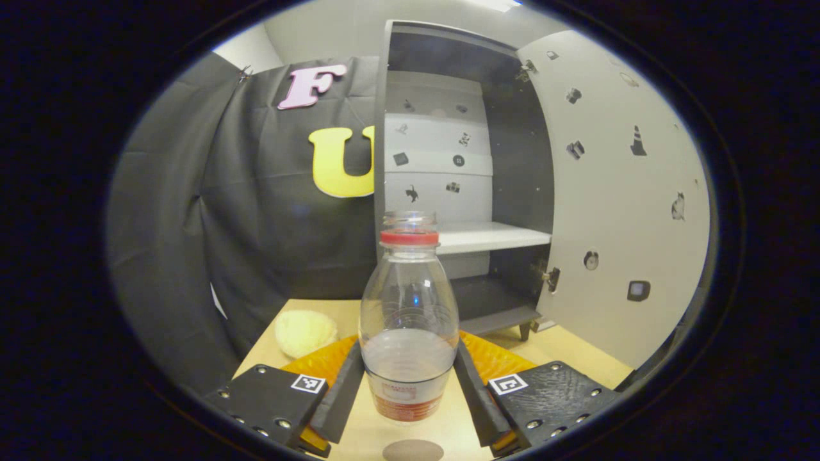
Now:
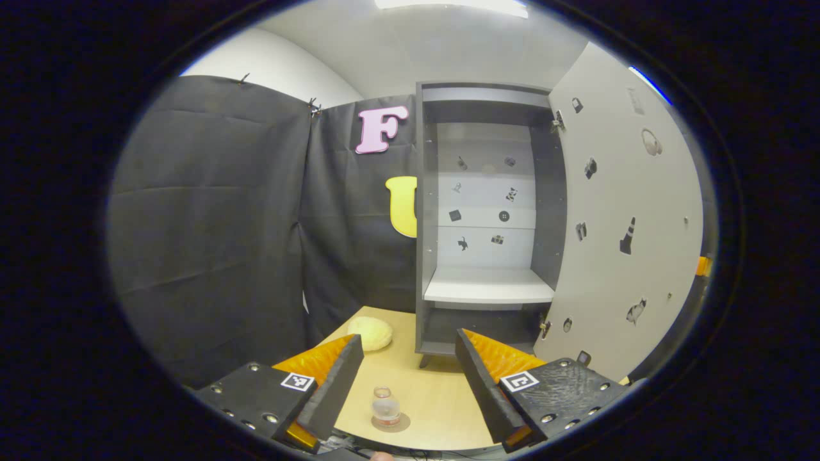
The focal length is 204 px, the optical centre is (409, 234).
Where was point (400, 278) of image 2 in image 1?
[331, 255]
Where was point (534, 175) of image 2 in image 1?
[487, 123]
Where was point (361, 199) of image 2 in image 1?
[277, 157]
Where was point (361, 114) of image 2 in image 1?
[294, 72]
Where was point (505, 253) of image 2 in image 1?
[463, 203]
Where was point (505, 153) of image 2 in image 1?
[456, 101]
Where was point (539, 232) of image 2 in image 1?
[501, 177]
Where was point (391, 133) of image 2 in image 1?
[322, 88]
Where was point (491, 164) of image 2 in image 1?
[440, 109]
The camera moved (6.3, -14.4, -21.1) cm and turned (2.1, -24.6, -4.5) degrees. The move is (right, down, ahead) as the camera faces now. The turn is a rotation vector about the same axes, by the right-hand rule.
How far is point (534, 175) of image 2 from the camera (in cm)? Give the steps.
In image 1: (487, 123)
Lens distortion: too large to triangulate
Depth ≈ 64.3 cm
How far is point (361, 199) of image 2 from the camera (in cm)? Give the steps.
In image 1: (277, 157)
Lens distortion: too large to triangulate
Depth ≈ 101.4 cm
